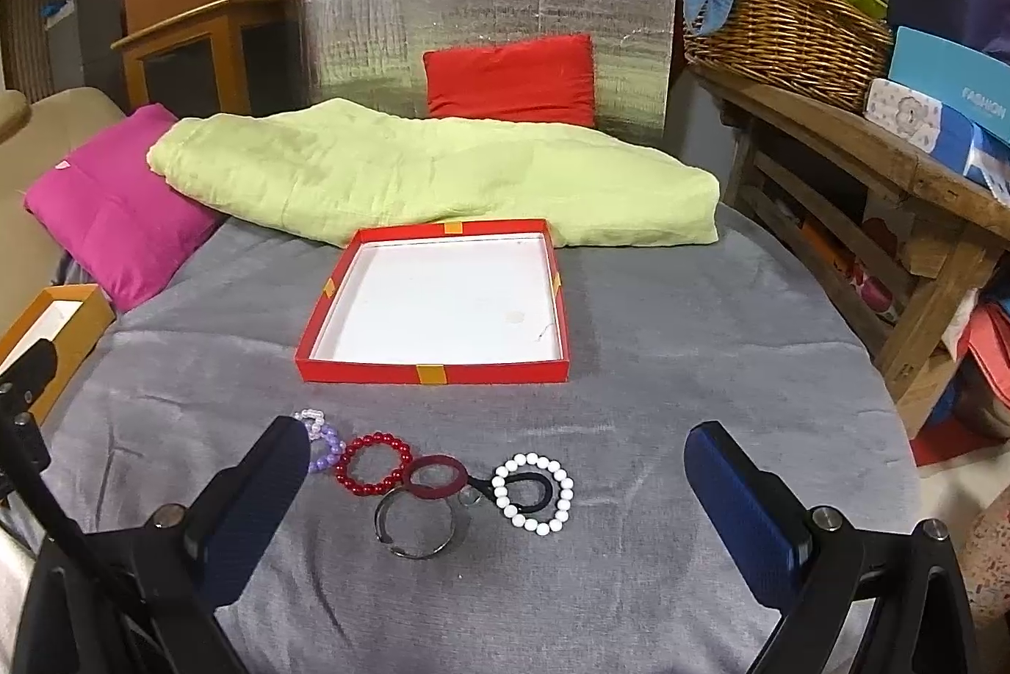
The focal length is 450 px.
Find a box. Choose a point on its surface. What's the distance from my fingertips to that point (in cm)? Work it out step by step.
Where the fingertips would meet: at (498, 413), depth: about 12.9 cm
Box: at (447, 303), depth: about 51.2 cm
Forward = object depth - fingertip depth = 51.2 - 12.9 = 38.3 cm
Right of the fingertips: about -5.5 cm
Down from the fingertips: about -2.0 cm
Total distance = sqrt(forward^2 + right^2 + down^2) = sqrt(38.3^2 + (-5.5)^2 + (-2.0)^2) = 38.7 cm
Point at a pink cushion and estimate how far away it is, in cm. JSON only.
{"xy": [153, 220], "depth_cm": 56.4}
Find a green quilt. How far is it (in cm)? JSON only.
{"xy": [329, 170], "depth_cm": 64.3}
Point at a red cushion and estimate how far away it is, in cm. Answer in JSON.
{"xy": [532, 81], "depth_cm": 98.2}
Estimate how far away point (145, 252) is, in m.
0.542
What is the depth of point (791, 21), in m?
0.535
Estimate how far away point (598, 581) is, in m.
0.262
